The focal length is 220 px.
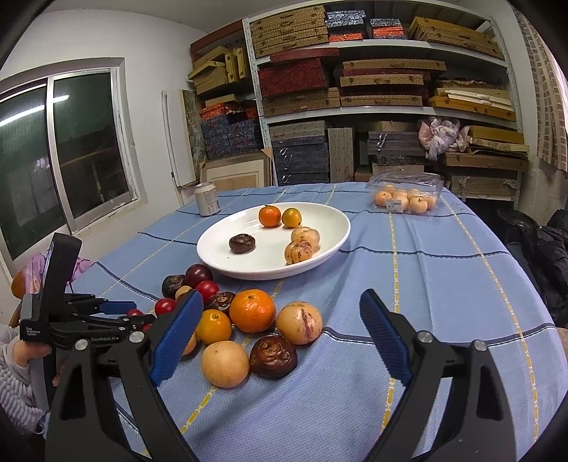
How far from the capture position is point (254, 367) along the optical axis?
16.1cm

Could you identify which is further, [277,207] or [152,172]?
[152,172]

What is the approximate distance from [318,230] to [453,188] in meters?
1.19

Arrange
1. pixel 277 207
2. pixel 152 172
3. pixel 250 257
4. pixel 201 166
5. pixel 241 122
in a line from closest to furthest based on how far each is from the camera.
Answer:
pixel 250 257, pixel 277 207, pixel 152 172, pixel 241 122, pixel 201 166

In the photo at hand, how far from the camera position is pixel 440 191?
36.0 cm

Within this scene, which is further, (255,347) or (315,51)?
(315,51)

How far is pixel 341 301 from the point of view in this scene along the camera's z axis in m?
0.23

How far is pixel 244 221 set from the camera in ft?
1.50

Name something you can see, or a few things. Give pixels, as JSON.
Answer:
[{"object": "window", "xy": [64, 149]}]

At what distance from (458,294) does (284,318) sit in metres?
0.21

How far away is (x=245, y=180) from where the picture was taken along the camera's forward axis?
1.53 metres

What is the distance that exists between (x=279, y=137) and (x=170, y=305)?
56.30 inches

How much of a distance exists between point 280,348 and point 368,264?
17.9cm

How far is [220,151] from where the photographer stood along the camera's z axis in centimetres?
169.5

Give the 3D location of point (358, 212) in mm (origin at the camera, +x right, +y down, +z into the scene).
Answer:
(171, -46, 456)

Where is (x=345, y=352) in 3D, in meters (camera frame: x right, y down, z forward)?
(0.060, 0.110, 0.175)

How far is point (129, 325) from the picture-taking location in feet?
0.58

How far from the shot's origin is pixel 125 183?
1.25 metres
